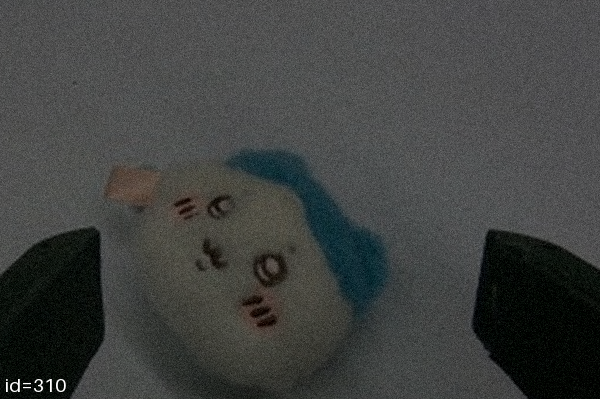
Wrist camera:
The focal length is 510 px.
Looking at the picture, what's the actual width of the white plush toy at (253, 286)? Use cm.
6.4
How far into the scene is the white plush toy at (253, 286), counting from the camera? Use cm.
11.2
